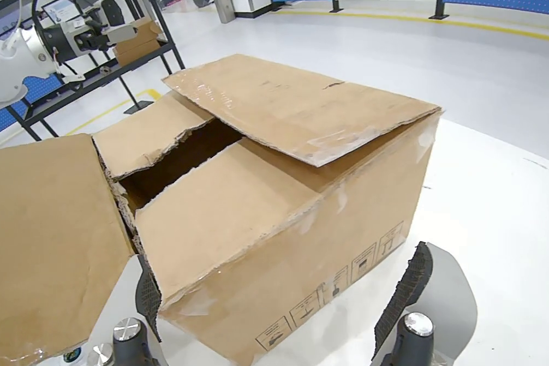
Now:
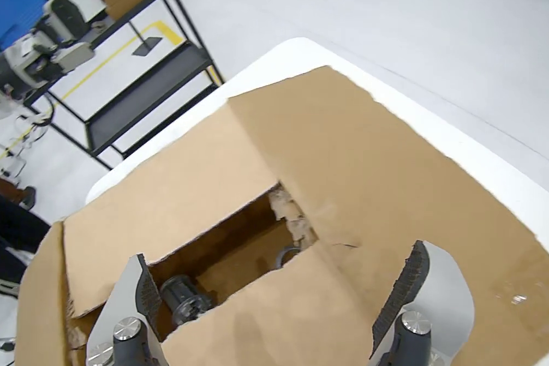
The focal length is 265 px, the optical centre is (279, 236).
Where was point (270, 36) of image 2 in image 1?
hidden
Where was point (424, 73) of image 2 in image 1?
hidden
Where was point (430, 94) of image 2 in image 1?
hidden
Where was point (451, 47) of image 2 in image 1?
hidden
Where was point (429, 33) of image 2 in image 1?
hidden
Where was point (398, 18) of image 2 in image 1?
hidden
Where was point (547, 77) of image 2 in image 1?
[479, 128]
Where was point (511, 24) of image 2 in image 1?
[447, 93]
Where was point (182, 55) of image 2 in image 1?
hidden
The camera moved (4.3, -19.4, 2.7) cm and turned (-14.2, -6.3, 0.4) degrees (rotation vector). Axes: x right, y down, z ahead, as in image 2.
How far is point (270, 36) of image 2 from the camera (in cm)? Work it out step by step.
Same point in image 1: hidden, so can't triangulate
Depth by eye: about 177.8 cm
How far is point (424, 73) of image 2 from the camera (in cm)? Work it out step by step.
Same point in image 1: hidden, so can't triangulate
Depth by eye: about 118.7 cm
